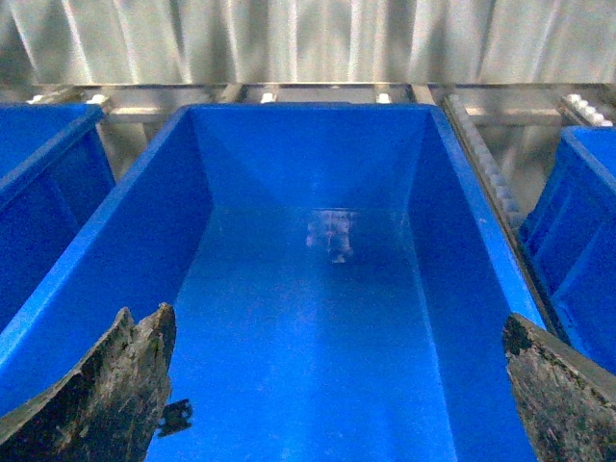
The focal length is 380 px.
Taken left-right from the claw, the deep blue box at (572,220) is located 11 in right.
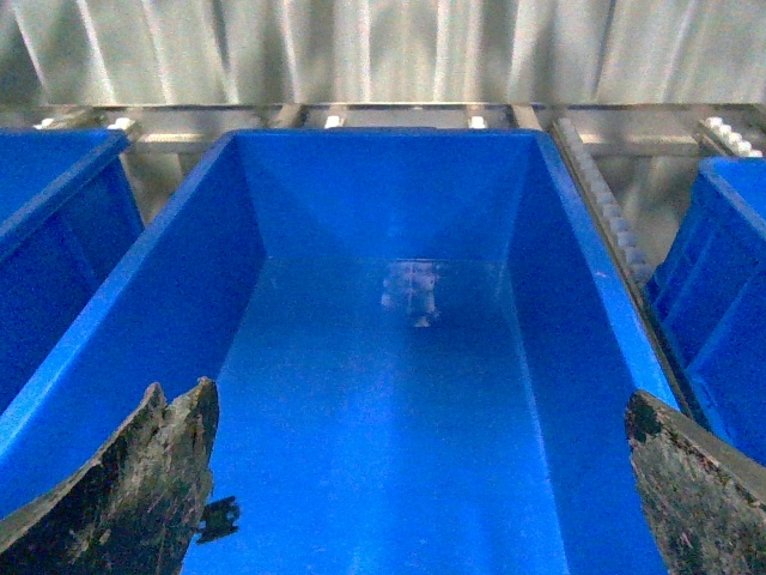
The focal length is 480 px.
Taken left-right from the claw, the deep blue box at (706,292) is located 11 in right.
